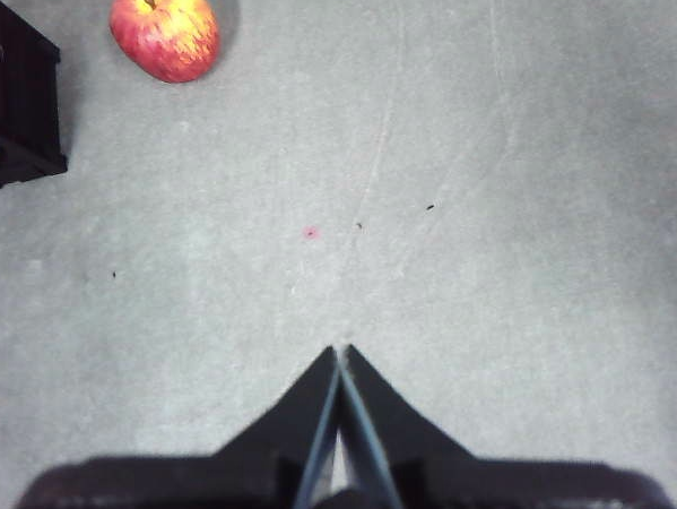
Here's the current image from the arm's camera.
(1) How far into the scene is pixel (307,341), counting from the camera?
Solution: Somewhere near 360 millimeters.
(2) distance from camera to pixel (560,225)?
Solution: I'd estimate 344 millimeters.
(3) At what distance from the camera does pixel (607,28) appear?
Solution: Roughly 365 millimeters.
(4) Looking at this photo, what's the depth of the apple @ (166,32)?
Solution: It's roughly 360 millimeters from the lens.
